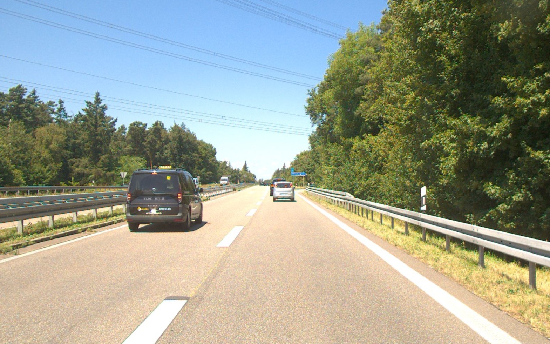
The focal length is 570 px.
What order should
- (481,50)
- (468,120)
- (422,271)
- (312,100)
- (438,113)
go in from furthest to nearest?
(312,100) > (438,113) > (481,50) > (468,120) > (422,271)

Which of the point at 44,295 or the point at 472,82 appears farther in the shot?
the point at 472,82

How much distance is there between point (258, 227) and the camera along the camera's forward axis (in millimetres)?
19862

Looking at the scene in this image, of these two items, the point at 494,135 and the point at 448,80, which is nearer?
the point at 494,135

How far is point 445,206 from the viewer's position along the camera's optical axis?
1560cm

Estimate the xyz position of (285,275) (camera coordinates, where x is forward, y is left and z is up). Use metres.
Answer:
(9.54, -0.17, -1.66)

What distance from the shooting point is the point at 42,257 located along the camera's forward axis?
468 inches

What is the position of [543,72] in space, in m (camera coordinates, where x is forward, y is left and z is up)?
(10.41, -5.00, 1.76)

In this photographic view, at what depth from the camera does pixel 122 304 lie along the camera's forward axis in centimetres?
717

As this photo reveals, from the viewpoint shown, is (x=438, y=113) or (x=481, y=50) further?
(x=438, y=113)

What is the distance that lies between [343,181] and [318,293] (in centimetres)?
3707

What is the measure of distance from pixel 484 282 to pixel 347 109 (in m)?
41.4

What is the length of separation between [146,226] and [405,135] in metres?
12.9

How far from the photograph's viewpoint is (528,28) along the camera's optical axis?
1066 cm

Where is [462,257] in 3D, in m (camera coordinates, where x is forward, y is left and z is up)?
(11.37, -3.82, -1.66)

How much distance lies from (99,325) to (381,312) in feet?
10.6

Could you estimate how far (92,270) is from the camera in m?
10.1

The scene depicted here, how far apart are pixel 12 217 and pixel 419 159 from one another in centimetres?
1202

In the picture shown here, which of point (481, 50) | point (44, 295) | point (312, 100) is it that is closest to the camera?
point (44, 295)

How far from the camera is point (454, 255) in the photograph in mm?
11745

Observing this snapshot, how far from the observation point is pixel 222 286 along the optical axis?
8452mm

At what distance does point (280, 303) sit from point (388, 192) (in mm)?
23868

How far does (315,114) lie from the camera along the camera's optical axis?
6041cm
